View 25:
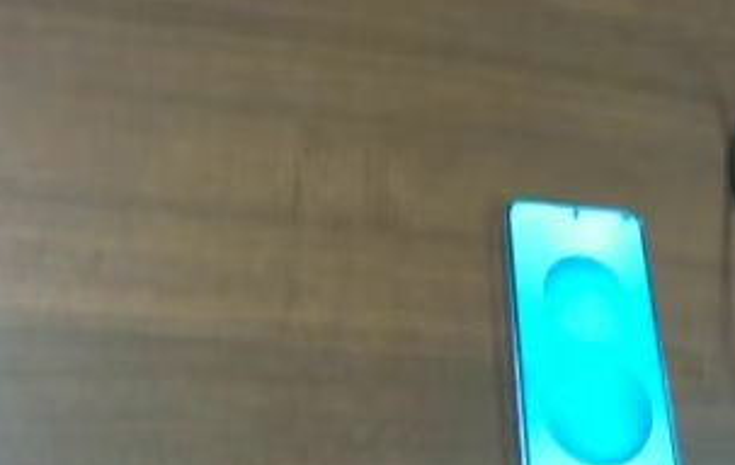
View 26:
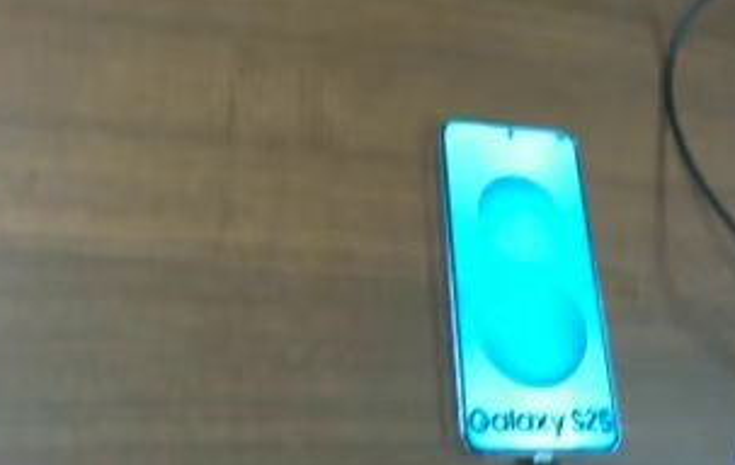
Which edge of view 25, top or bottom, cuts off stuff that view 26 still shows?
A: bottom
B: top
A

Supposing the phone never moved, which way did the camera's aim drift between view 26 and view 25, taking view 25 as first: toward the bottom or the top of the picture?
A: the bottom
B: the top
A

